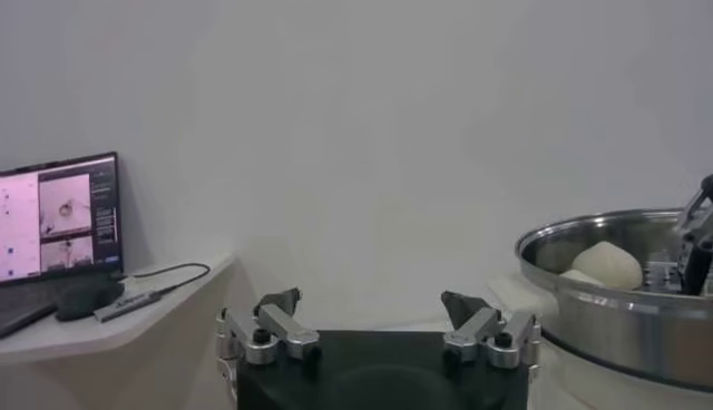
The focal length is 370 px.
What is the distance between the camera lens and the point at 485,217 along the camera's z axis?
0.707 metres

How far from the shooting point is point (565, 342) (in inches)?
13.45

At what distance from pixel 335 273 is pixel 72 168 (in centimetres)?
60.9

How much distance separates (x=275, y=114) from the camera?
732 mm

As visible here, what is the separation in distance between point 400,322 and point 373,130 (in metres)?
0.384

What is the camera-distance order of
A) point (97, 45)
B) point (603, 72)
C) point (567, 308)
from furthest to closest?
1. point (97, 45)
2. point (603, 72)
3. point (567, 308)

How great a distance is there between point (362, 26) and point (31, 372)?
1068 millimetres

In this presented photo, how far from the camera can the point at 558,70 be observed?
672mm

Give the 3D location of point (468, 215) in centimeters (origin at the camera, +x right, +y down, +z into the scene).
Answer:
(21.6, 0.9, 71.0)

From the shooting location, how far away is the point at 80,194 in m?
0.773

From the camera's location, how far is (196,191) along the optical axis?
76.5cm

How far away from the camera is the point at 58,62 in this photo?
77.7 centimetres

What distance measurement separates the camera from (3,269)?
760 mm

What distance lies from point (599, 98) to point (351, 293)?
23.48 inches

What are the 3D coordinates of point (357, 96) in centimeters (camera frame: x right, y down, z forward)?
(0.1, -22.1, 71.1)

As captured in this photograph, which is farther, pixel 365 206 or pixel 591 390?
pixel 365 206

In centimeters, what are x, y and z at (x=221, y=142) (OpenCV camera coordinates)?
(-27.7, -14.1, 74.9)

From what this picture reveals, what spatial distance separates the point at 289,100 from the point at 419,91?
0.255m

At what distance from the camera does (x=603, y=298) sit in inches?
11.93

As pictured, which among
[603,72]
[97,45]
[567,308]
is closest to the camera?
[567,308]

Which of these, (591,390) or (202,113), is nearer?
(591,390)

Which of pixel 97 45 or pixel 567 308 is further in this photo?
pixel 97 45

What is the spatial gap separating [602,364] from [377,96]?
555 mm
